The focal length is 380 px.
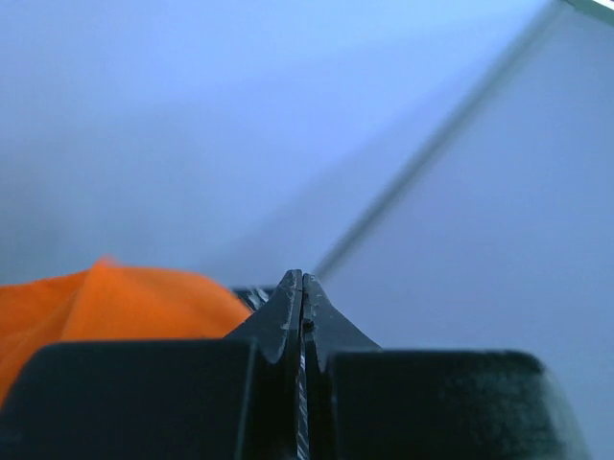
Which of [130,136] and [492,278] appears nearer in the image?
[130,136]

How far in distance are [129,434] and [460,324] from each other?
92.9 centimetres

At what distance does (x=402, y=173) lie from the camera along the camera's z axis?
92.0 centimetres

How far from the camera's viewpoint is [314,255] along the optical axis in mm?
1026

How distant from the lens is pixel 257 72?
53.7 centimetres

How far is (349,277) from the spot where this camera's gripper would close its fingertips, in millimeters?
953

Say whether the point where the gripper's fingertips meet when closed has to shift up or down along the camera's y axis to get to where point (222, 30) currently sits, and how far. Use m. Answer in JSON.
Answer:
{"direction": "up", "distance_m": 0.277}

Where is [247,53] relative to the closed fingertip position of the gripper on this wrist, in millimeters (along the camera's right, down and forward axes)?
(-82, -265, 358)

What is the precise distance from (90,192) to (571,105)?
91.5cm

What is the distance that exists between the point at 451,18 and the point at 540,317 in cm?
59.7

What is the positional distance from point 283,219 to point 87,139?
42.7 cm

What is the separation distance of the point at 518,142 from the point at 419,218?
279mm

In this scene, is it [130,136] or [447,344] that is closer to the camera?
[130,136]

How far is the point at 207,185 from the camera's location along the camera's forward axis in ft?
2.160

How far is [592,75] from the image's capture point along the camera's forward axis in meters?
0.743

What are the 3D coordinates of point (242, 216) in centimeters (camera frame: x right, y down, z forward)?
(-13.5, -3.6, 76.5)

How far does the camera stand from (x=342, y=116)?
0.679 metres

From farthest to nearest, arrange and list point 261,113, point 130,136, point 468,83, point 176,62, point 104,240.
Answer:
point 468,83 → point 104,240 → point 261,113 → point 130,136 → point 176,62

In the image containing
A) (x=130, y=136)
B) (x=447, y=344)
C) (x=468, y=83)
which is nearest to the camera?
(x=130, y=136)

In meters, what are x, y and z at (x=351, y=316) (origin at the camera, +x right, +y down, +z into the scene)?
(0.011, 0.021, 0.097)

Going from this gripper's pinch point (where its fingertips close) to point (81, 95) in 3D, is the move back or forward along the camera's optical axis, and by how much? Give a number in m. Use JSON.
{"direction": "forward", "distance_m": 0.304}

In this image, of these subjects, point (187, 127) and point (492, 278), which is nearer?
point (187, 127)

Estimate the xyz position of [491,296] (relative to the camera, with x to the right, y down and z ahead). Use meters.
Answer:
(0.405, 0.140, 0.822)

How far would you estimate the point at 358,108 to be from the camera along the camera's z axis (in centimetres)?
68.1

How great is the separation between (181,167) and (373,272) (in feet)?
2.022

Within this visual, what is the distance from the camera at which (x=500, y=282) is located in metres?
0.813

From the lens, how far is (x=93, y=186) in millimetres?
557
